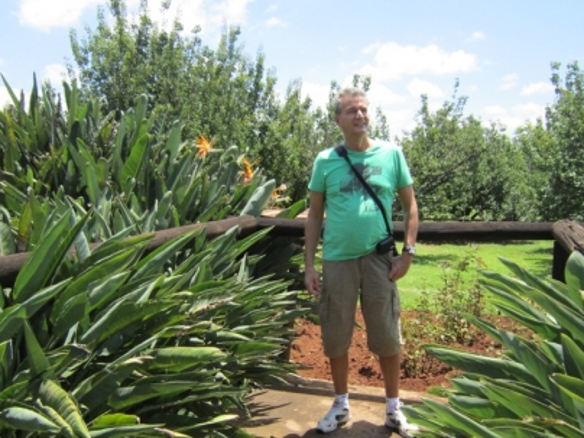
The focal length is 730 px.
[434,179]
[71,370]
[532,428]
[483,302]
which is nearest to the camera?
[532,428]

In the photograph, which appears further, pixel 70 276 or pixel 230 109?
pixel 230 109

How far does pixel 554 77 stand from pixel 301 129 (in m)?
9.17

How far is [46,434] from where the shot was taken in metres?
2.35

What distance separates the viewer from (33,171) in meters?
4.53

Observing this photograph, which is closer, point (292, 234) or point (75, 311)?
point (75, 311)

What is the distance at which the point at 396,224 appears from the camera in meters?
4.84

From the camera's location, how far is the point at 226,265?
155 inches

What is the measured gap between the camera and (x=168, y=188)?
4551 mm

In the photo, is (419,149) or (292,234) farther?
(419,149)

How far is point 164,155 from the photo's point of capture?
4.81 meters

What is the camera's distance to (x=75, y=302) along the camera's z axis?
2524 mm

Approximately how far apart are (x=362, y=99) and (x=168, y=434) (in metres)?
2.24

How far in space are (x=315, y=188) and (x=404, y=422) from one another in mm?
1405

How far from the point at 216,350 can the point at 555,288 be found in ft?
4.15

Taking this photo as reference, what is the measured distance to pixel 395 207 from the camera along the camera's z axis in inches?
591

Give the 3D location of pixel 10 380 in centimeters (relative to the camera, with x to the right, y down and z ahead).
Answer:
(-92, 53, 235)

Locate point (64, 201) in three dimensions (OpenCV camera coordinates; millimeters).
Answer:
(-1087, -82, 3477)

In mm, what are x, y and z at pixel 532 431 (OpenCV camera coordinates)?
(592, 522, 1757)

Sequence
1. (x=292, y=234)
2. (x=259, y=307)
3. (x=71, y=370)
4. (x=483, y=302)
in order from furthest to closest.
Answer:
(x=483, y=302) → (x=292, y=234) → (x=259, y=307) → (x=71, y=370)

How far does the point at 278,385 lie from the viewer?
477 centimetres

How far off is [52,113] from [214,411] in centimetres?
260

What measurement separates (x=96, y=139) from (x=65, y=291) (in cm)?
255
